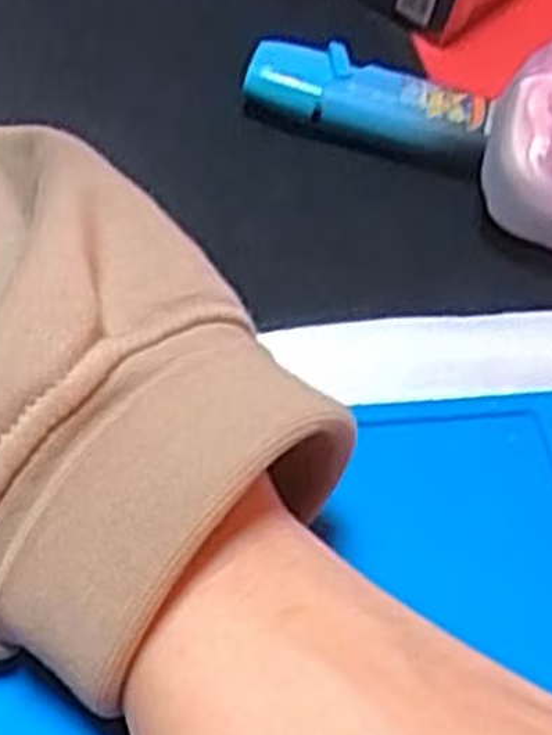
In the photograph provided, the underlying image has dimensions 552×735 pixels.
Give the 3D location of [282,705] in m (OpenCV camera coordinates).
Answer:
(0.001, 0.056, 0.177)

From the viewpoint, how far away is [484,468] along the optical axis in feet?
0.879

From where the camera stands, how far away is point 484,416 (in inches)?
10.86

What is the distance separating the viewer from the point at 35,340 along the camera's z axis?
0.613 ft

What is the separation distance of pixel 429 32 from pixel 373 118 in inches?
2.07

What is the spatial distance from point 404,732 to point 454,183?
0.189 metres

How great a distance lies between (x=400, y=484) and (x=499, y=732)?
0.094 meters

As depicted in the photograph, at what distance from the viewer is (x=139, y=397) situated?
0.646 ft

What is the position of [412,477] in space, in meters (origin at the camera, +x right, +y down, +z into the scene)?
(0.032, 0.027, 0.265)

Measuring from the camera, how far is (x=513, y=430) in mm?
276

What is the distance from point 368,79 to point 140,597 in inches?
7.77

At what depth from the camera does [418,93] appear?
330 millimetres

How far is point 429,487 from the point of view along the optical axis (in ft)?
0.863

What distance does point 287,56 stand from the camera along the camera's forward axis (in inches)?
13.14

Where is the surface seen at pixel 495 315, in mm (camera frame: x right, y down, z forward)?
(56, -12, 299)

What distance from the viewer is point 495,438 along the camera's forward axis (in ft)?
0.893

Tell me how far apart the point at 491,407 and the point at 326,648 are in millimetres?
110

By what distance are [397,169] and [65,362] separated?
0.547ft
